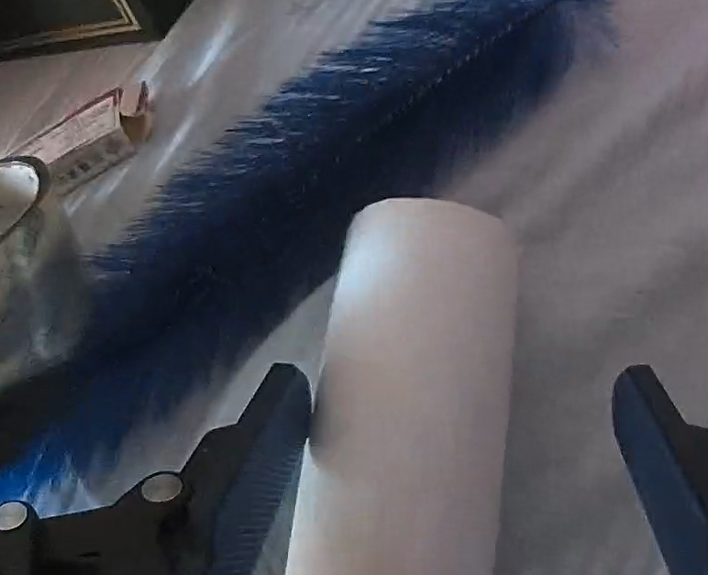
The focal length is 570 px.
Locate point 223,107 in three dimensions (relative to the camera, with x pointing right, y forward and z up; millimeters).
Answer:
(-56, 224, 72)

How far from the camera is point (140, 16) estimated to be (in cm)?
25.4

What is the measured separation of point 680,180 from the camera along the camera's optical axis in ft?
0.518

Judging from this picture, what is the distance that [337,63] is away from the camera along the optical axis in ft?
0.584

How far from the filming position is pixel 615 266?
6.01 inches

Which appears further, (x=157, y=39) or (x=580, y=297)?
(x=157, y=39)

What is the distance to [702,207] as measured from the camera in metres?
0.152

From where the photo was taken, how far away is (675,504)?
0.075m

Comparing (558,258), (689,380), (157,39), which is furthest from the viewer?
(157,39)

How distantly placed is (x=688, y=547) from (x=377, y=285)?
0.082m

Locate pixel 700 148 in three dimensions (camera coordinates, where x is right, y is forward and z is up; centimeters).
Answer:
(11.5, 16.0, 4.5)

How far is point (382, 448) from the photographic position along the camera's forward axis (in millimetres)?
110

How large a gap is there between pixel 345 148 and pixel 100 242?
10.7 centimetres

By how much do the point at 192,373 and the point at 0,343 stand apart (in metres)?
0.061

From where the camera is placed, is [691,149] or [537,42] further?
[537,42]

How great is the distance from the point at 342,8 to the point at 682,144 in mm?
159

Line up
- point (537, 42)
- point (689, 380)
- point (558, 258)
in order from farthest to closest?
point (537, 42) > point (558, 258) > point (689, 380)

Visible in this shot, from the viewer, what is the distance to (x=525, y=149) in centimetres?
17.7

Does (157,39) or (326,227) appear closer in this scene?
(326,227)

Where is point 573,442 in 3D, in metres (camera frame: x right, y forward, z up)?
(0.055, 0.136, -0.042)

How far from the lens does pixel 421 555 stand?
10.2 centimetres

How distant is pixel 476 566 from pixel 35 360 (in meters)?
0.129
